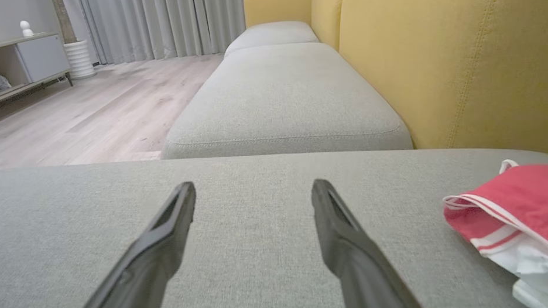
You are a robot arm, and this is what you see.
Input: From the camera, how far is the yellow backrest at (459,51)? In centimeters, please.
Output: 51.8 centimeters
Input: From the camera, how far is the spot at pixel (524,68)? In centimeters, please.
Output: 47.9 centimeters
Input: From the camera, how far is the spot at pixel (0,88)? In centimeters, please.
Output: 206.8 centimeters
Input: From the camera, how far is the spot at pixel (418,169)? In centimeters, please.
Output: 39.9 centimeters
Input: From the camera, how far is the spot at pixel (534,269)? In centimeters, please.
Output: 19.9 centimeters
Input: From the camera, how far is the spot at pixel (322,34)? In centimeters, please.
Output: 185.8 centimeters
